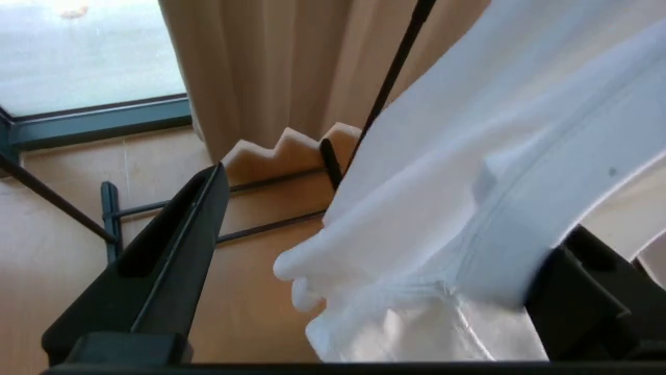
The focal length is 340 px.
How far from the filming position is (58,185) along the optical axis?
1.12 metres

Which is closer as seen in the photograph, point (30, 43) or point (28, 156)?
point (30, 43)

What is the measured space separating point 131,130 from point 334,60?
2.505ft

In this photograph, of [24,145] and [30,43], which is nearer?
[30,43]

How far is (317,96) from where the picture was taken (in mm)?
1125

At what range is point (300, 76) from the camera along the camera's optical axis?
3.417 ft

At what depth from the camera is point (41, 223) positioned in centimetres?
108.3

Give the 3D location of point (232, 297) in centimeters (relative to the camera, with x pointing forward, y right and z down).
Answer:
(111.1, -31.7, 35.4)

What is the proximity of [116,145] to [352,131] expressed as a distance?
877 millimetres

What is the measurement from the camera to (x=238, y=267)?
3.775 feet

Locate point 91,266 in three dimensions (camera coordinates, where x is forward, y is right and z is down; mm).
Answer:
(1066, -751, 244)

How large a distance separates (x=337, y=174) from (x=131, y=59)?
2.513 feet

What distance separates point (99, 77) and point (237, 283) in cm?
78.4

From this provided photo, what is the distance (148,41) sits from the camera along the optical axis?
3.270 ft

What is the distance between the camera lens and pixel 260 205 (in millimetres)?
1238

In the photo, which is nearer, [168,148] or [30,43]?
[30,43]

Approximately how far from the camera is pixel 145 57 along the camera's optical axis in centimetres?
104.2

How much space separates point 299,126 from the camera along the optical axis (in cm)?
128.8

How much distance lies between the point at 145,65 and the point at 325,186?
28.51 inches

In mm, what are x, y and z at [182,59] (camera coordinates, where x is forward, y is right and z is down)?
(775, -335, -293)

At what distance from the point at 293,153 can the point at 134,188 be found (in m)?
0.57
